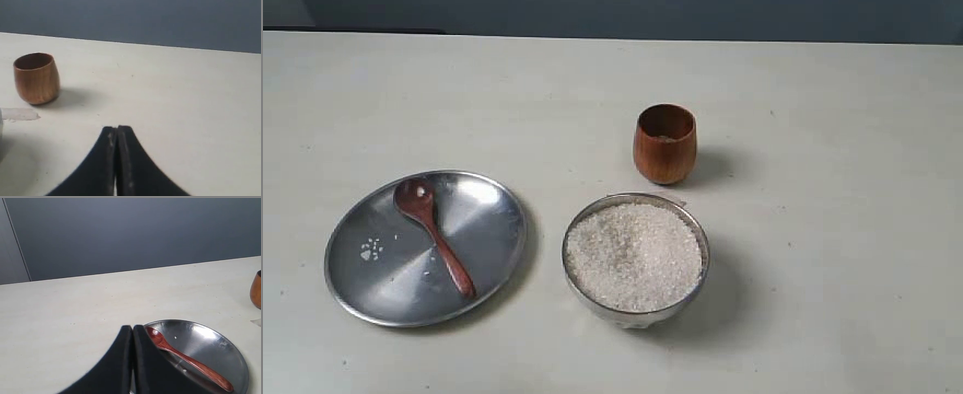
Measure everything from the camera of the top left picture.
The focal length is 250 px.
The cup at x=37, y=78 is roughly 71 mm across.
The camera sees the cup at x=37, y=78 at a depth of 408 mm.
